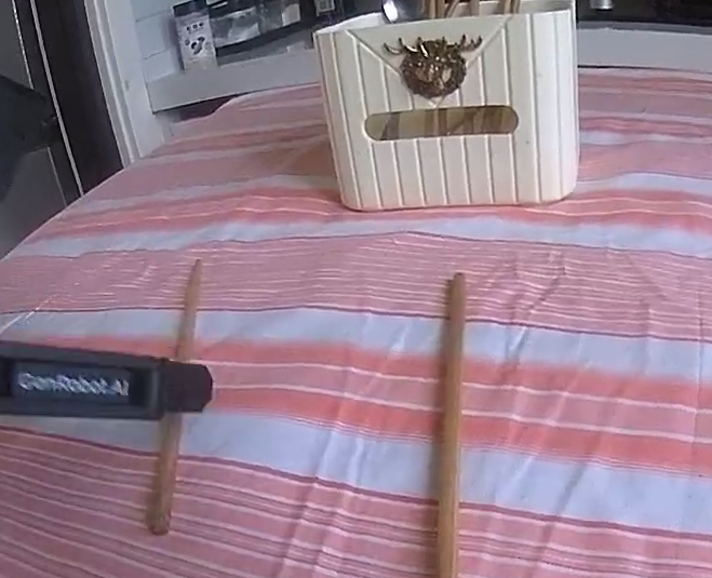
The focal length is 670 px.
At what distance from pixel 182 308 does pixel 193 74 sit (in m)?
0.70

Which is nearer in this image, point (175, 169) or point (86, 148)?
point (175, 169)

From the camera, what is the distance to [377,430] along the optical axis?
0.826 ft

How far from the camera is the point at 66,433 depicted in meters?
0.30

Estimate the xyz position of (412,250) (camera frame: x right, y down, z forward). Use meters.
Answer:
(0.031, -0.022, 0.379)

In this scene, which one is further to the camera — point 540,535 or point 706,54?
point 706,54

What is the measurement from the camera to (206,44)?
3.334 ft

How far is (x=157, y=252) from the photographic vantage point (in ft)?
1.54

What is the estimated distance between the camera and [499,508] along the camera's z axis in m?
0.20

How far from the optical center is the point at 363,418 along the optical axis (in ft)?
0.85

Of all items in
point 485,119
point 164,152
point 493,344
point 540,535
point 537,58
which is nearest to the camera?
point 540,535

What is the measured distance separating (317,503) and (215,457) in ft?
0.18

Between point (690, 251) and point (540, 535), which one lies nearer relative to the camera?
point (540, 535)

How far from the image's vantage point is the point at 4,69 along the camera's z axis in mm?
1014

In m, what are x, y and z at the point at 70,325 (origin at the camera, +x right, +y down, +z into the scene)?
(-0.188, 0.015, 0.408)

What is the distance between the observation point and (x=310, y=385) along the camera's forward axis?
11.23 inches

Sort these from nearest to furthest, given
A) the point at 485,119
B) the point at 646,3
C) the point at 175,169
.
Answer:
the point at 485,119, the point at 175,169, the point at 646,3

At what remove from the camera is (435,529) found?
0.663 ft

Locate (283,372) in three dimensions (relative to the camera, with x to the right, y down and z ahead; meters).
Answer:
(-0.033, 0.037, 0.300)

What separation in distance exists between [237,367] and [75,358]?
139mm

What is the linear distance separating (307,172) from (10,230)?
0.92 metres

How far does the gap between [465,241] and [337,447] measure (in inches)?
6.77

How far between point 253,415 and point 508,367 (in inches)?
4.29
